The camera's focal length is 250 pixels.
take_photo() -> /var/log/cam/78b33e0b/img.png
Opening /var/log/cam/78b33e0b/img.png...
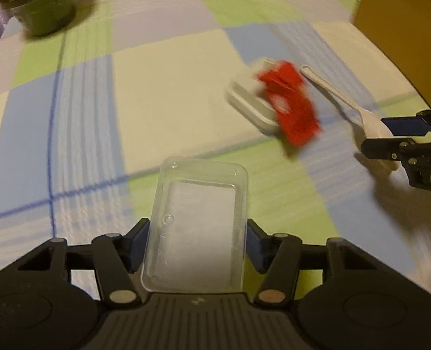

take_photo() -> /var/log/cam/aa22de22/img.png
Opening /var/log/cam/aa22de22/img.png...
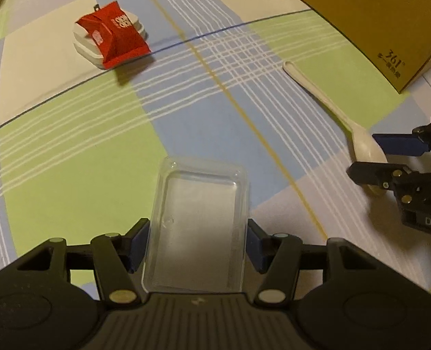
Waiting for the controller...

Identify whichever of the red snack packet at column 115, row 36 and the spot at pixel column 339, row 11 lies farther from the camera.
The spot at pixel column 339, row 11.
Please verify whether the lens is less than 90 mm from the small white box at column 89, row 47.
No.
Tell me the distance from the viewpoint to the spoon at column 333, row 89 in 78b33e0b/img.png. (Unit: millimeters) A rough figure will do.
237 mm.
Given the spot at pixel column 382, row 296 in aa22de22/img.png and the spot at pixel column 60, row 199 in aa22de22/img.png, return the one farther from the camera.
The spot at pixel column 60, row 199 in aa22de22/img.png.
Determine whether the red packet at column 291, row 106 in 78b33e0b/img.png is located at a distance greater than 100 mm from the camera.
Yes.
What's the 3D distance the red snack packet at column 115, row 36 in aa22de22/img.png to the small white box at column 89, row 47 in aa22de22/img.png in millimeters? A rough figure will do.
42 mm.
